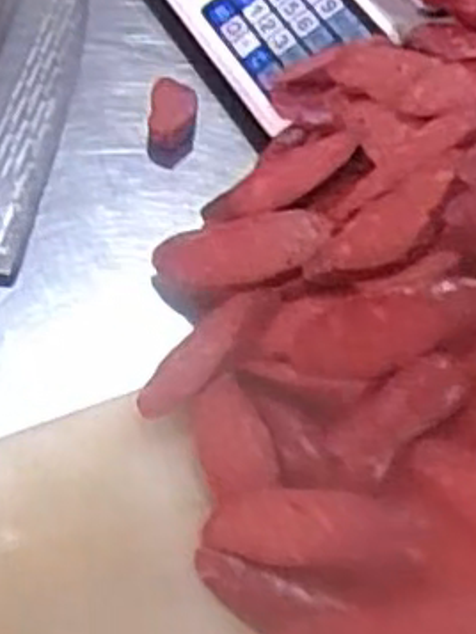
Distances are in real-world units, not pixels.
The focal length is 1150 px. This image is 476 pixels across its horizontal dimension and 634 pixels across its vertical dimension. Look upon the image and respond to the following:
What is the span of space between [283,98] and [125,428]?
0.789 ft

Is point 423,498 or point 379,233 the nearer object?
point 423,498

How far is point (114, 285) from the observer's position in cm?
63.7

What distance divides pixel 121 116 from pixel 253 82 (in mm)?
85

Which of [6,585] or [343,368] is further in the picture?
[343,368]

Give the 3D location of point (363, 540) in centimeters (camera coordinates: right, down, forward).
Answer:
(5.4, 9.7, 50.7)

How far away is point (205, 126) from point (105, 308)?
0.157 meters

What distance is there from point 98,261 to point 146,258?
0.091 ft

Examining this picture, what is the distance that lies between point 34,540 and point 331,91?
0.989 ft

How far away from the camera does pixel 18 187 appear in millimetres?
668

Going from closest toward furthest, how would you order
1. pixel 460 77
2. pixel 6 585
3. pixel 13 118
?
pixel 6 585, pixel 460 77, pixel 13 118

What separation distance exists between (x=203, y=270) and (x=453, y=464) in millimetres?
181

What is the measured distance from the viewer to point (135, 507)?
0.532 meters

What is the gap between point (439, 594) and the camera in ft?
1.616

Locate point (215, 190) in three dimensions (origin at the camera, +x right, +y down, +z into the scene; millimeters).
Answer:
(-13, -76, 686)

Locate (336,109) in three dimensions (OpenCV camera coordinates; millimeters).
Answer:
(56, -118, 648)

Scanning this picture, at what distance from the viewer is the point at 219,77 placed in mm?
726

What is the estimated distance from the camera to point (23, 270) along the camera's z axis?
0.643m

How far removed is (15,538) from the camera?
0.517m

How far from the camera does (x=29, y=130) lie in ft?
2.287

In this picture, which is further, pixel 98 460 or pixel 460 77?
pixel 460 77

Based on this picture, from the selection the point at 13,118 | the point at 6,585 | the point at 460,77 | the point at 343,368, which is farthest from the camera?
the point at 13,118

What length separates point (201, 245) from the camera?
2.056 ft
